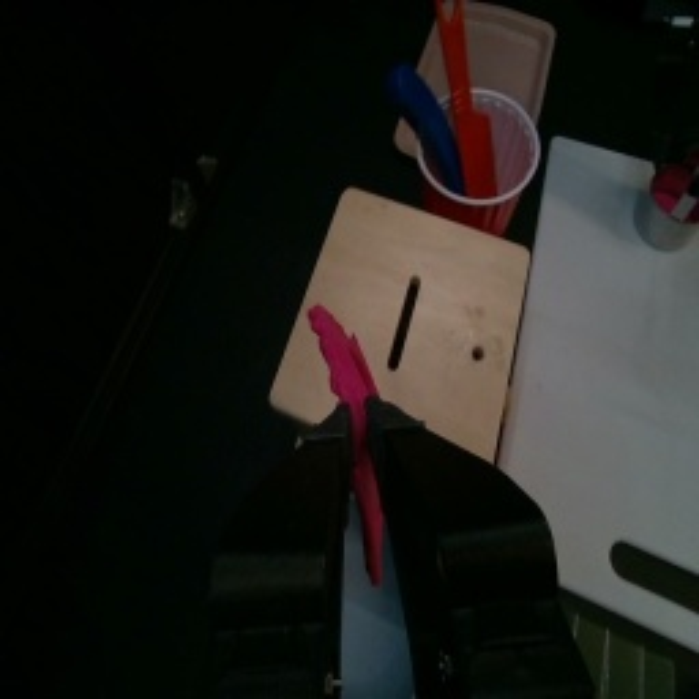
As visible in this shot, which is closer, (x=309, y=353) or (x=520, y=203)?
(x=309, y=353)

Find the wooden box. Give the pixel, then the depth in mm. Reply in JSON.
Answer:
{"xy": [410, 331], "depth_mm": 306}

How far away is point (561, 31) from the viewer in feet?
1.794

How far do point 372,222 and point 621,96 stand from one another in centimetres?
38.0

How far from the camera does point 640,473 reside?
366mm

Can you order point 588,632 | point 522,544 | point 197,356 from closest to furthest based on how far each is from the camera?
1. point 522,544
2. point 588,632
3. point 197,356

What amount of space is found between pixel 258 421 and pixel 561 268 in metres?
0.326

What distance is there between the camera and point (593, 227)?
44.7cm

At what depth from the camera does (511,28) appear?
1.795 feet

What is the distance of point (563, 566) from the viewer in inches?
13.66

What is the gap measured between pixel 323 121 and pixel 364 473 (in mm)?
462

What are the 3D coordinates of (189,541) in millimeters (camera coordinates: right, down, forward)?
(-146, 126, 381)

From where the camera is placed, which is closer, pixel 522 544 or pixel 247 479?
pixel 522 544

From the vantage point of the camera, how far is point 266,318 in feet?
1.467

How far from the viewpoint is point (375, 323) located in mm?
311

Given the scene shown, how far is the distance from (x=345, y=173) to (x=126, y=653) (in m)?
0.418

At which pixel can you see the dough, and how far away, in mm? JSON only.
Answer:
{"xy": [342, 386], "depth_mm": 145}

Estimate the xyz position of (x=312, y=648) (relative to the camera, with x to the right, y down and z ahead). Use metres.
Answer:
(-0.006, 0.035, 0.068)

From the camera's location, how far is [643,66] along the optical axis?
20.49 inches
